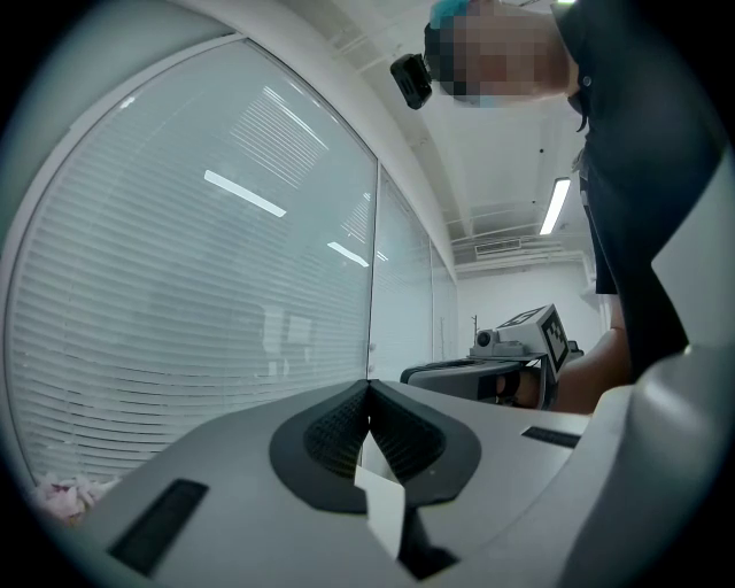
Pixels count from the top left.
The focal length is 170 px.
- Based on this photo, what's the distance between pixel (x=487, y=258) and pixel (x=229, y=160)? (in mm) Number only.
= 3181
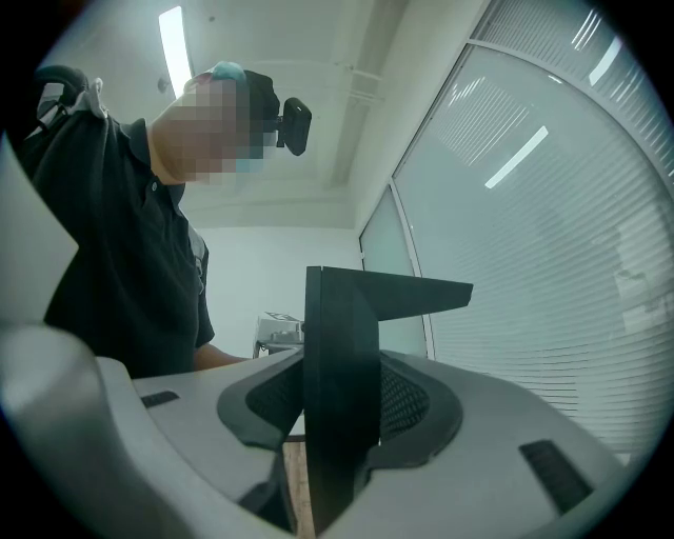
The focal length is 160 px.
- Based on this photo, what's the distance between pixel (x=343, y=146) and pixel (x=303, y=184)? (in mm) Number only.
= 996
